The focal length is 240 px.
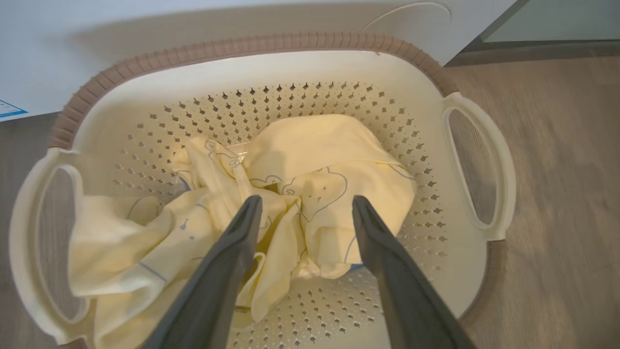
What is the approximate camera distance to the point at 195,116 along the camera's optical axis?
216 millimetres

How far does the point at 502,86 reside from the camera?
1.295 ft

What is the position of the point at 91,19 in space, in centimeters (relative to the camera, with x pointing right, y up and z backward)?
(-15.4, 10.5, -15.8)

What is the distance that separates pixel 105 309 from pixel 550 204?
0.539 meters

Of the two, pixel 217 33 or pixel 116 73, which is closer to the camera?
pixel 116 73

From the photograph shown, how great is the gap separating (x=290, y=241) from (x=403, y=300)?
0.515 ft

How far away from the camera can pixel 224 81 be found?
0.637 feet

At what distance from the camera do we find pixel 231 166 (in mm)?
218

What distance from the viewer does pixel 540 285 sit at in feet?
1.061

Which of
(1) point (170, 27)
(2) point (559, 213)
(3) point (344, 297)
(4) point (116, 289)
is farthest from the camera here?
(2) point (559, 213)

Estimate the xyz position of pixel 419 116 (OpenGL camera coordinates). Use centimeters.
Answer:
(9.3, 4.3, -20.2)

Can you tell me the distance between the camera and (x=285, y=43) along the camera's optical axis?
0.595 feet

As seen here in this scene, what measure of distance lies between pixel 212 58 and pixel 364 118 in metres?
0.151

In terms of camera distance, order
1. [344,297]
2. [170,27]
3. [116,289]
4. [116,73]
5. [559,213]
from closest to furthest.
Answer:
1. [116,289]
2. [116,73]
3. [170,27]
4. [344,297]
5. [559,213]

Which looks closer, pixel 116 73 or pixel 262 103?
pixel 116 73

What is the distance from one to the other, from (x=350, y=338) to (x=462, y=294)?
0.292ft

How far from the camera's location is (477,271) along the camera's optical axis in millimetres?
162

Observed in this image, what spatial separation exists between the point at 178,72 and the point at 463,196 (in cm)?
22.9

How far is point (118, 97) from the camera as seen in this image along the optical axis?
0.164 m

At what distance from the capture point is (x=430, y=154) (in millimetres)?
201

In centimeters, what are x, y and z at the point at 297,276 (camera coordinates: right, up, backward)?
(-1.1, -10.2, -22.4)

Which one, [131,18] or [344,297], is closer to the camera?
[131,18]

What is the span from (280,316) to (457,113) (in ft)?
0.708
